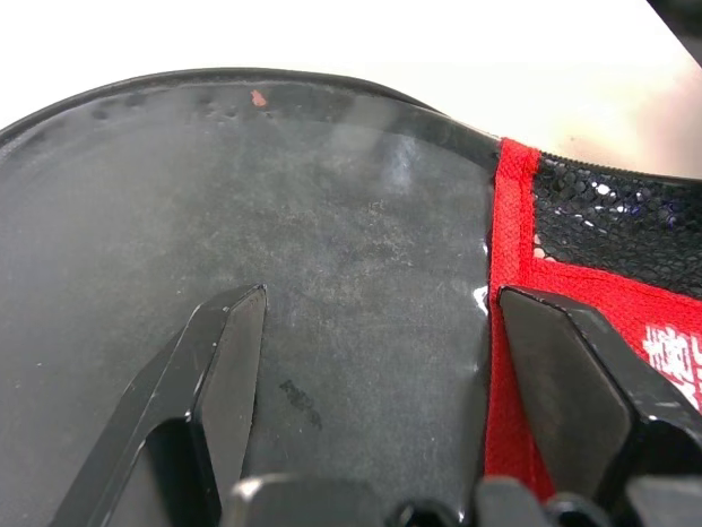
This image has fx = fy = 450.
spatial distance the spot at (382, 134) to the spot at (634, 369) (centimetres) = 10.4
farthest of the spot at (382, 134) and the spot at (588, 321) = spot at (382, 134)
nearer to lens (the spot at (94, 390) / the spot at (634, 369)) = spot at (634, 369)
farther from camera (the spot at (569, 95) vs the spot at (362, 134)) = spot at (569, 95)
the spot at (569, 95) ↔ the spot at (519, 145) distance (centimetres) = 5.8
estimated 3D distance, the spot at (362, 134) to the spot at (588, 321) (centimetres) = 9.4
